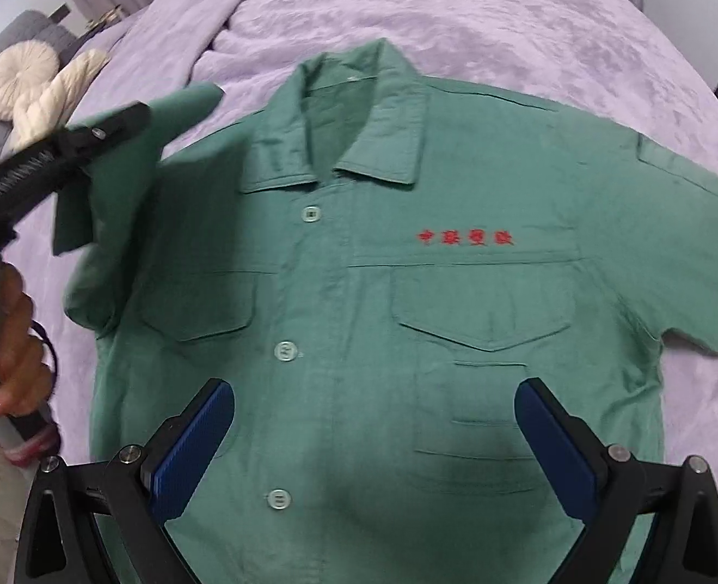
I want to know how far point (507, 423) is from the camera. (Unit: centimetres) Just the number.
20.8

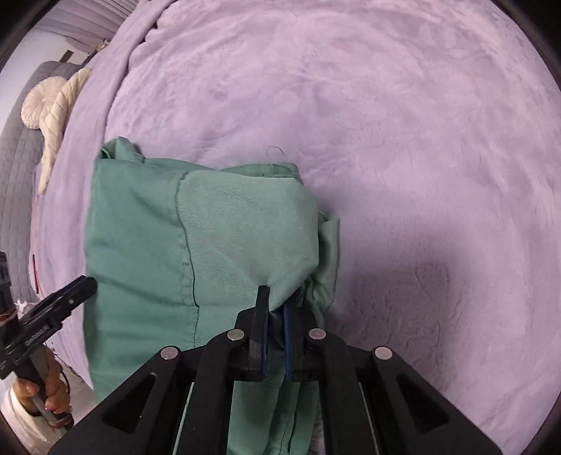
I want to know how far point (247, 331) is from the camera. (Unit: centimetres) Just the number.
8.2

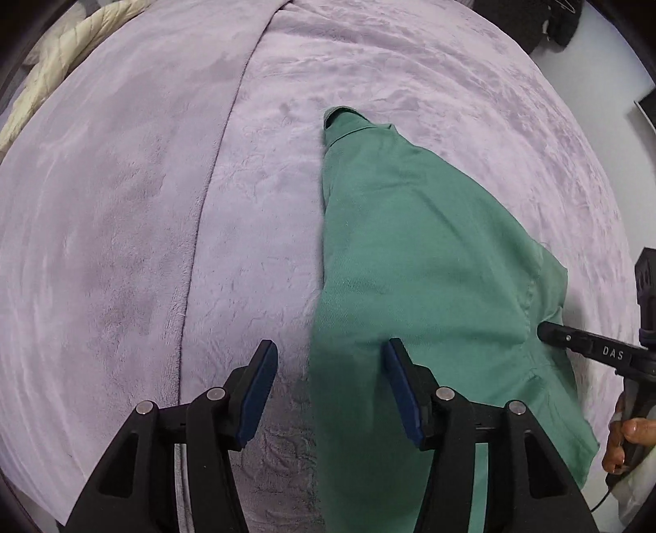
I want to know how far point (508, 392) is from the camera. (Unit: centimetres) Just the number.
13.1

